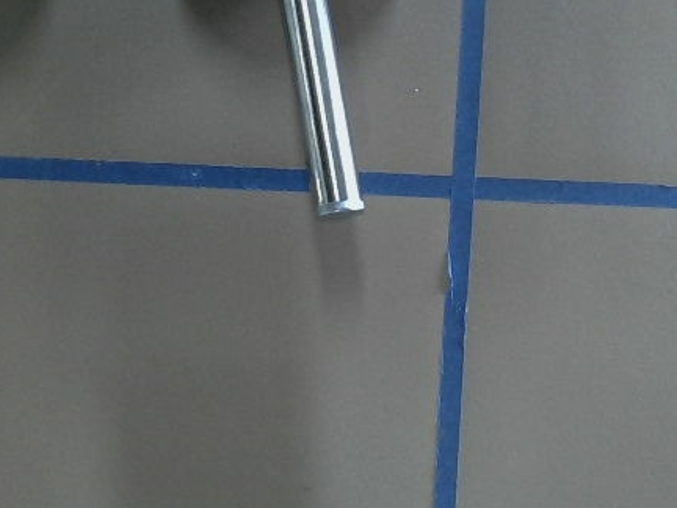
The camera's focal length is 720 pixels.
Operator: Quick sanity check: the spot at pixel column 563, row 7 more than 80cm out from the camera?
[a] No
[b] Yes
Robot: a
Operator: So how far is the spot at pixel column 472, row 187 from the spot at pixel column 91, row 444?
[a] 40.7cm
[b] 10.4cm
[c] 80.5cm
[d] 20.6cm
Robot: d
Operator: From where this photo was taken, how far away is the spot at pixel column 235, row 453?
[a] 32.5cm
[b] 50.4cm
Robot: a
